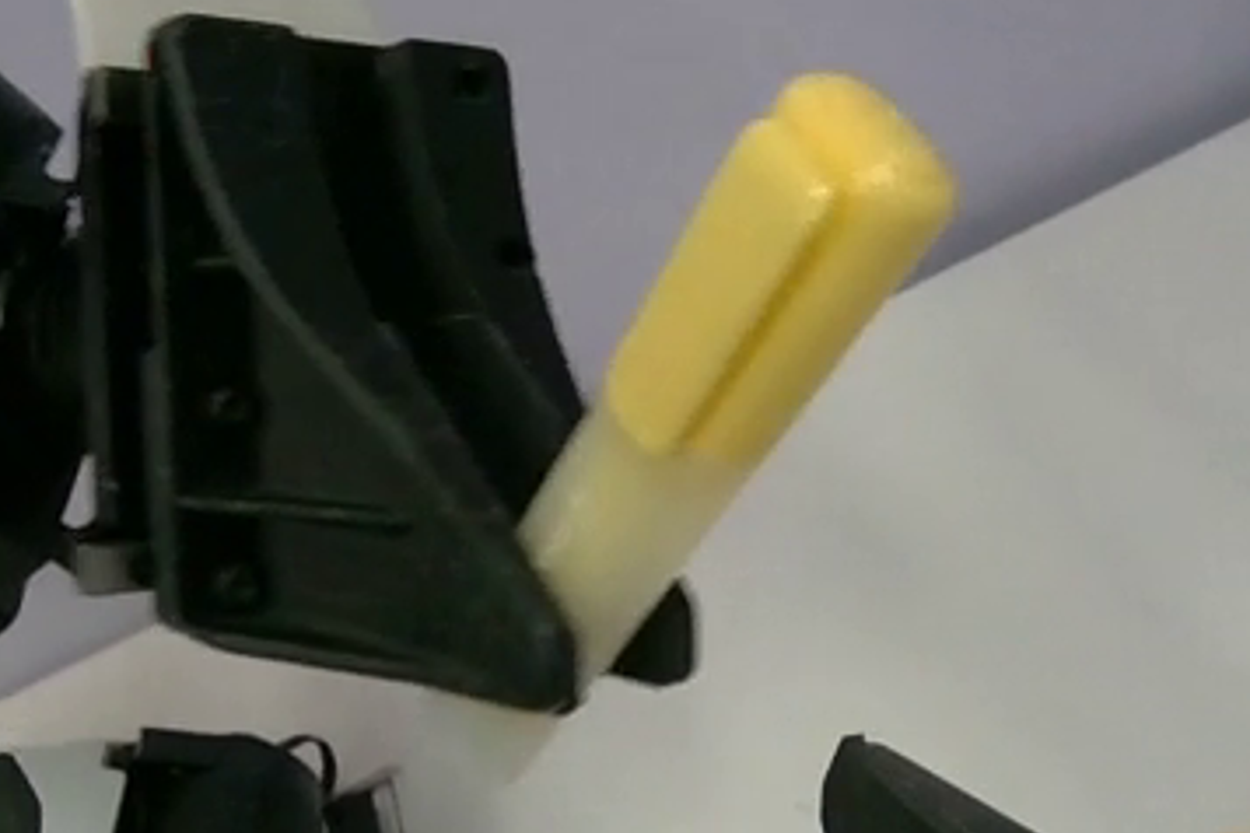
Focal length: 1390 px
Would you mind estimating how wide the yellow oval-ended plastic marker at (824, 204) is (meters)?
0.022

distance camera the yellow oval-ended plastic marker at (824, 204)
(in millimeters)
139

